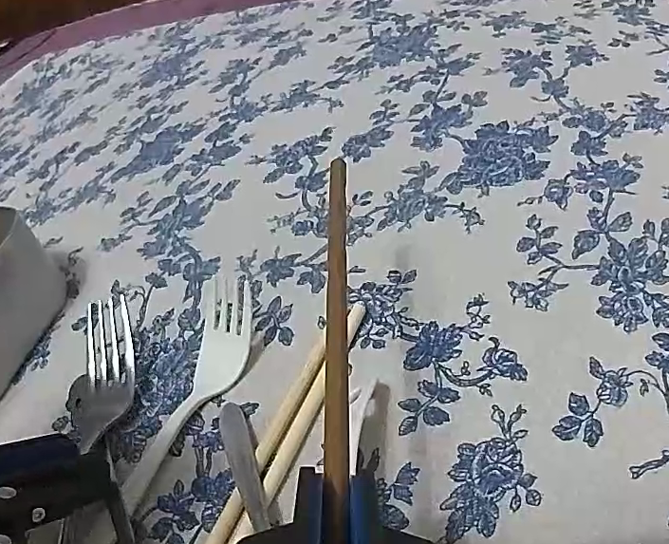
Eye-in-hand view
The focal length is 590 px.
> depth of the dark chopstick located at (x=337, y=312)
Use centimeters. Tell me briefly.
Approximately 15 centimeters.
> is the point at (x=28, y=295) closer than 39 centimeters to the camera
Yes
> How far is the dark chopstick located at (x=337, y=312) located from the point at (x=270, y=223) in centimeters? Answer in a sentence.
It's about 15 centimeters.
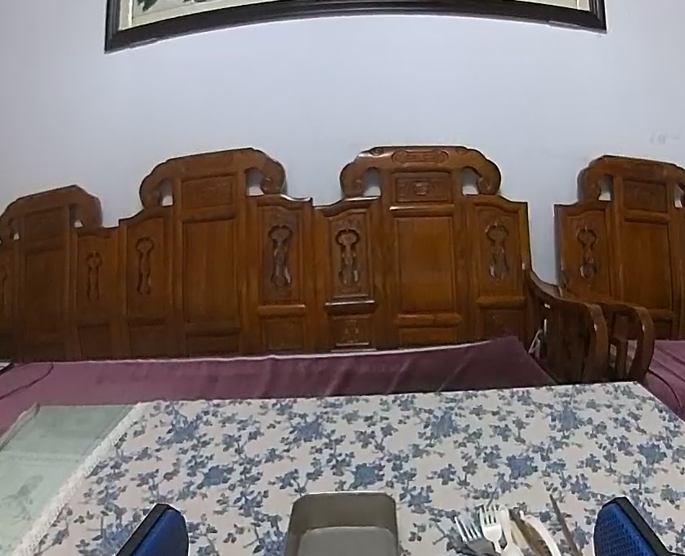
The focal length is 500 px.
> depth of the point at (x=536, y=439)
Use centimeters. Tell me briefly.
Approximately 74 centimeters.
> is the point at (x=651, y=189) closer than 72 centimeters to the camera
No
> How far is the point at (x=484, y=409) located from the point at (x=536, y=439) in centimeters? Answer in a sentence.
It's about 14 centimeters.
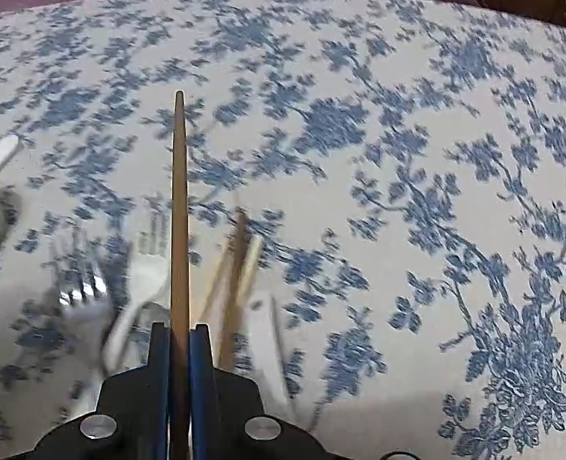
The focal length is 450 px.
> depth of the tabletop located at (x=474, y=174)
Use centimeters. Tell me briefly.
Approximately 29 centimeters.
> is the point at (x=284, y=310) closer than 10 centimeters to the camera
No
> How far is the tabletop located at (x=474, y=174) located from the point at (x=459, y=267) in centimeters? Answer in a sentence.
It's about 8 centimeters.
